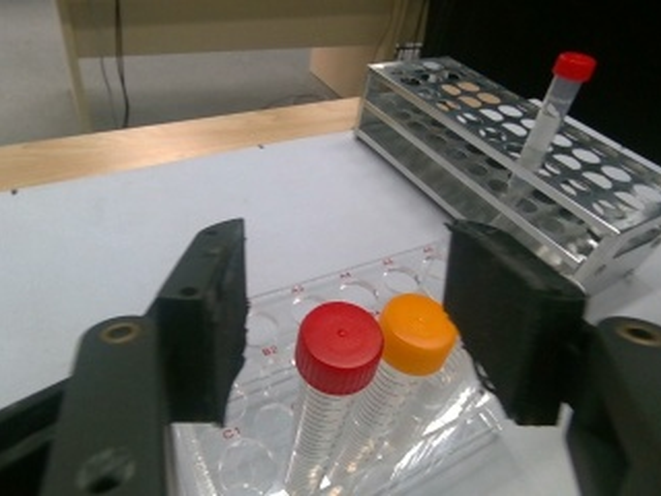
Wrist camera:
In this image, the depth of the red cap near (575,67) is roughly 28.1cm.
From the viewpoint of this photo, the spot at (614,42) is 102.7cm away.
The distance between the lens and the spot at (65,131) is 161.2cm.
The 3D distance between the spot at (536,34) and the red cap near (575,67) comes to 106.5cm.
